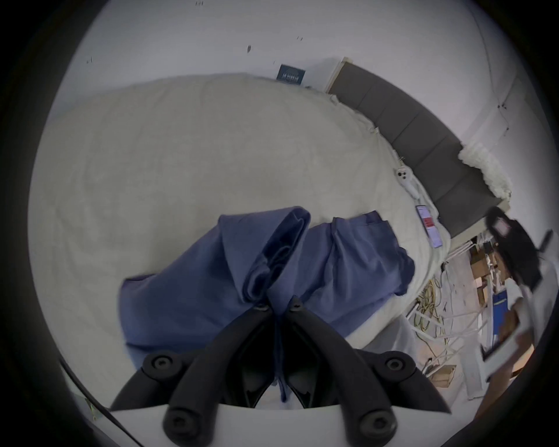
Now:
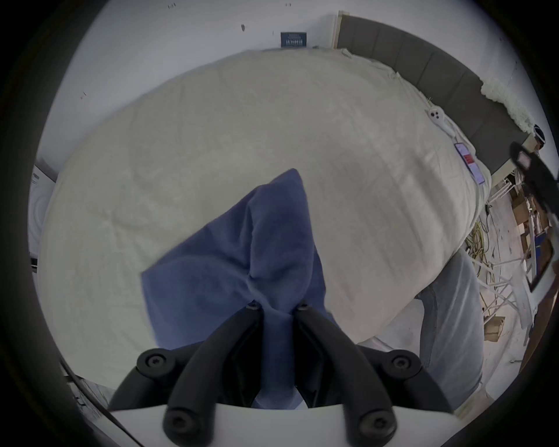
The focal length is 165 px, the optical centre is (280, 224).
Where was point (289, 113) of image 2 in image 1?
[242, 149]
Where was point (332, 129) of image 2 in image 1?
[280, 174]
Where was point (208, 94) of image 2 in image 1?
[180, 108]
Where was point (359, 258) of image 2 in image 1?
hidden
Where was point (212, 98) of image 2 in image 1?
[181, 113]
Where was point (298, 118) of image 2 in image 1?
[249, 155]
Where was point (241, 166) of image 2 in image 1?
[171, 194]
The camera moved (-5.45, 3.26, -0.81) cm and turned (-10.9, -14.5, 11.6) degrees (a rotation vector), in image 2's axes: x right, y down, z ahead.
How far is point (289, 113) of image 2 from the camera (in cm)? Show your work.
In image 1: (242, 149)
Lens distortion: too large to triangulate
Estimated depth ≈ 28.8 cm
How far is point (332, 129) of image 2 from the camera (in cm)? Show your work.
In image 1: (280, 174)
Lens distortion: too large to triangulate
Estimated depth ≈ 27.4 cm
